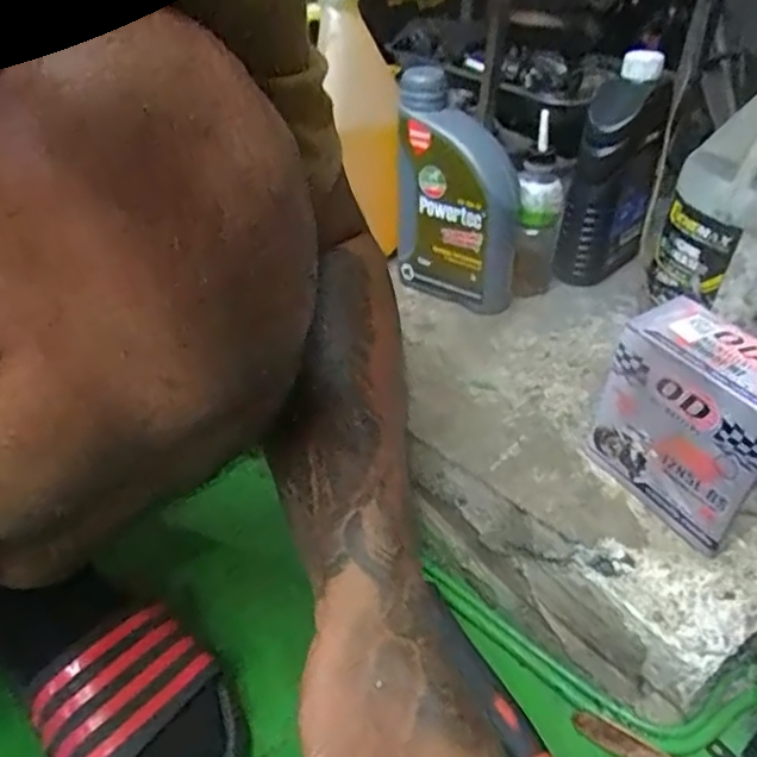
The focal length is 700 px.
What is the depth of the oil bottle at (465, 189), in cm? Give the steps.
Edges: (441, 68), (441, 298)
Physical span ≈ 23.3 cm
Apparent span = 298 - 68 = 230 px
Depth = focal length * physical span / apparent span = 700 * 23.3 / 230 = 70.9 cm
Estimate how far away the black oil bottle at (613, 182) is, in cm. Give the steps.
Edges: (639, 49), (588, 285)
Physical span ≈ 25.9 cm
Apparent span = sqrt((639 - 588)^2 + (285 - 49)^2) = 241 px
Depth = focal length * physical span / apparent span = 700 * 25.9 / 241 = 75.2 cm
